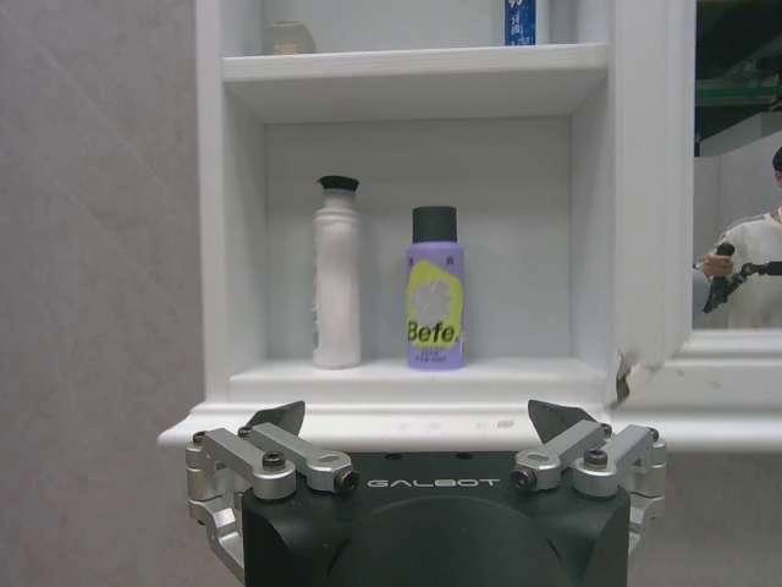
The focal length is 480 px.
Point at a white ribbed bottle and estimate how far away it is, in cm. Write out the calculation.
Location: (337, 306)
Edges: (314, 272), (357, 272)
Apparent span = 357 − 314 = 43 px
True span ≈ 3.3 cm
Depth = focal length × true span ÷ apparent span = 480 × 3.3 ÷ 43 = 36.8 cm
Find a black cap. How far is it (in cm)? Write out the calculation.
Location: (433, 220)
Edges: (413, 224), (456, 224)
Apparent span = 456 − 413 = 43 px
True span ≈ 3.2 cm
Depth = focal length × true span ÷ apparent span = 480 × 3.2 ÷ 43 = 35.7 cm
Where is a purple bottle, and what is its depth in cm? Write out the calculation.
Location: (435, 256)
Edges: (406, 288), (463, 288)
Apparent span = 463 − 406 = 57 px
True span ≈ 4.3 cm
Depth = focal length × true span ÷ apparent span = 480 × 4.3 ÷ 57 = 36.2 cm
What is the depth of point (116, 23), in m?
0.437
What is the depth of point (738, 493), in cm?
41.4
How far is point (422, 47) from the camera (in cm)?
41.0
